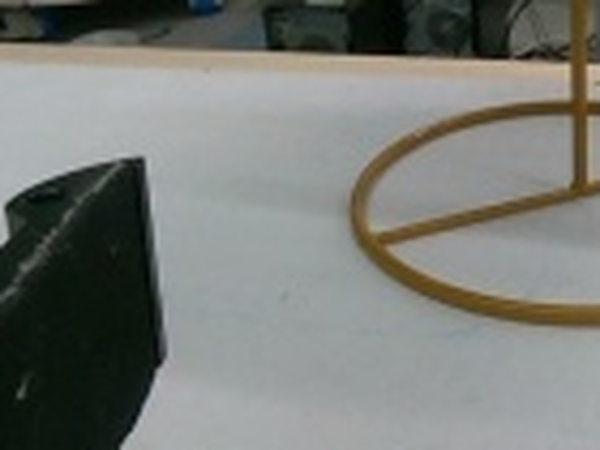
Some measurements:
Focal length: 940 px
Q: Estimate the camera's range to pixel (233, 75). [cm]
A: The depth is 47.9 cm.
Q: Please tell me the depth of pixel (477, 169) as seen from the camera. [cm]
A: The depth is 34.8 cm.
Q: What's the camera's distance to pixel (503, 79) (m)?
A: The camera is 0.428 m from pixel (503, 79).
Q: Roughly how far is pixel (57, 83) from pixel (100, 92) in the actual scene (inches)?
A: Close to 1.3 in.
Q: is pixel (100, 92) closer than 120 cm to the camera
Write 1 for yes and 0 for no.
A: 1
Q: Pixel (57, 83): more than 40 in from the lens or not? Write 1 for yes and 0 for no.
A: 0
